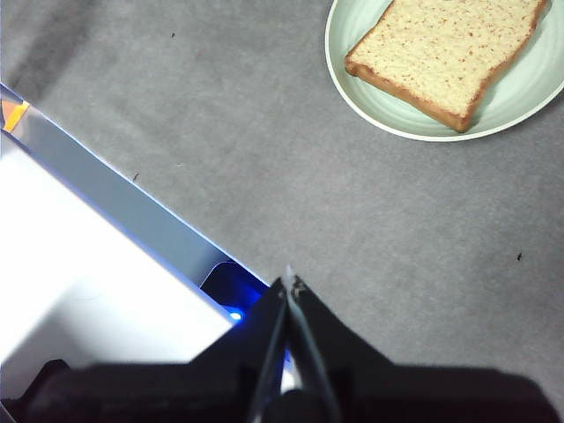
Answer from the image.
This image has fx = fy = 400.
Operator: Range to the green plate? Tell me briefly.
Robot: 31.2 cm, roughly.
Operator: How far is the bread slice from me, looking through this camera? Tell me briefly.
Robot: 31.7 cm or so.
